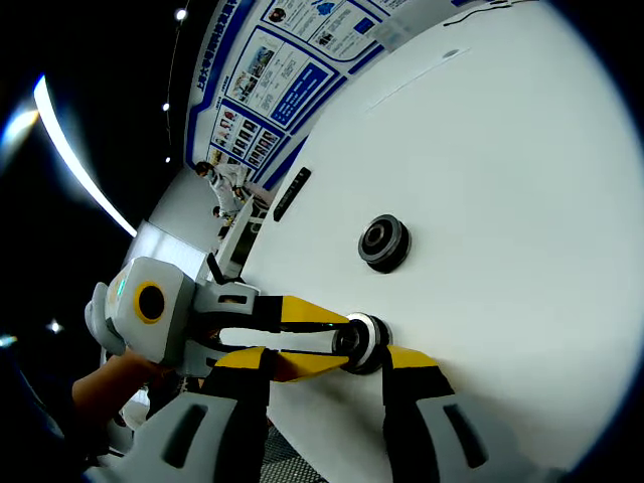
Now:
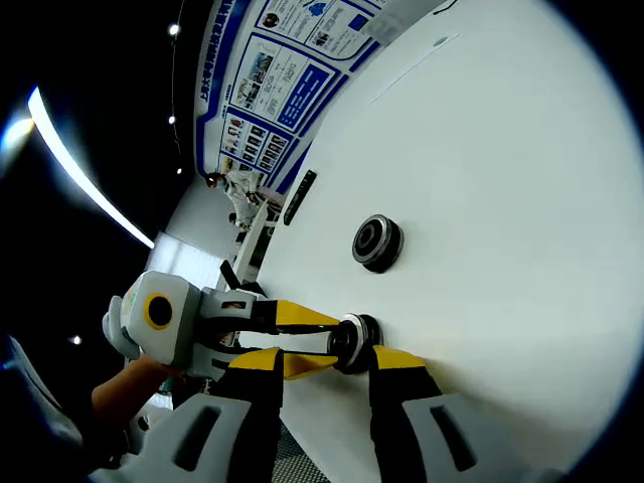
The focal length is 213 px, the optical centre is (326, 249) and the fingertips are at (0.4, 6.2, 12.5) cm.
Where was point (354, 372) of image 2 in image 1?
[364, 372]
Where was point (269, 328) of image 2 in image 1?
[270, 325]
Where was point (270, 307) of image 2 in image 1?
[274, 303]
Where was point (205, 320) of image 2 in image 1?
[199, 315]
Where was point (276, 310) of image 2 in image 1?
[281, 306]
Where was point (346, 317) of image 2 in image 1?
[355, 316]
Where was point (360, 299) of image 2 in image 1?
[365, 298]
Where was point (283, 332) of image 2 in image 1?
[286, 330]
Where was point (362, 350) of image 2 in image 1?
[374, 350]
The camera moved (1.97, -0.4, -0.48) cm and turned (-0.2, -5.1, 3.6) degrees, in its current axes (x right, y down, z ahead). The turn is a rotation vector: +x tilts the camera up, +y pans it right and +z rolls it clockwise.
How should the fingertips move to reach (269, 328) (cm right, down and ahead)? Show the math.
In image 1: (270, 325)
Lens distortion: small
Corrected for the turn = (270, 325) rotated by (0.2, 5.1, -3.6) degrees = (295, 326)
Disparity in x = 295 − 269 = 26 px
Pixels from centre = 295 − 326 = -31 px
Depth = (focal length × move right − pixels from centre × move ahead) / disparity = (213 × 1.97 − (-31) × (-0.48)) / 26 = (419.61 − 14.88) / 26 = 404.73 / 26 = 15.6 cm
Right of the camera ≈ -4.5 cm
Down from the camera ≈ 6.3 cm
From the fingertips = (right, down, depth) − fingertips = (-4.5, 6.3, 15.6) − (0.4, 6.2, 12.5) = (-4.9, 0.1, 3.1) cm
Between the fingers? no
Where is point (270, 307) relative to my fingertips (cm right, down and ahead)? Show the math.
In image 1: (274, 303)
Lens distortion: small
Corrected for the turn = (274, 303) rotated by (0.2, 5.1, -3.6) degrees = (297, 304)
Disparity in x = 297 − 270 = 27 px
Pixels from centre = 297 − 326 = -29 px
Depth = (focal length × move right − pixels from centre × move ahead) / disparity = (213 × 1.97 − (-29) × (-0.48)) / 27 = (419.61 − 13.92) / 27 = 405.69 / 27 = 15.0 cm
Right of the camera ≈ -4.1 cm
Down from the camera ≈ 4.3 cm
From the fingertips = (right, down, depth) − fingertips = (-4.1, 4.3, 15.0) − (0.4, 6.2, 12.5) = (-4.5, -1.9, 2.5) cm
Between the fingers? no
